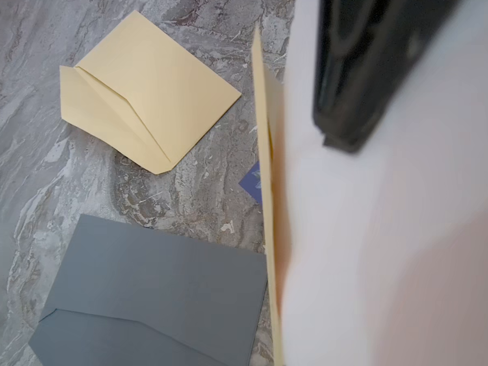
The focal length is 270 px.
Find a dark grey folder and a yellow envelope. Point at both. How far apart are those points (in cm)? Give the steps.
Dark grey folder: at (141, 342), depth: about 24.7 cm
Yellow envelope: at (144, 96), depth: about 32.1 cm
Gap across the image: about 24.3 cm
Depth gap = 32.1 - 24.7 = 7.4 cm
Straight-line distance = sqrt(gap across the image^2 + depth gap^2) = sqrt(24.3^2 + 7.4^2) = 25.4 cm
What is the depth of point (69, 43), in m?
0.372
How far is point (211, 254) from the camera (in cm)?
25.7
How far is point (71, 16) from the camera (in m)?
0.387
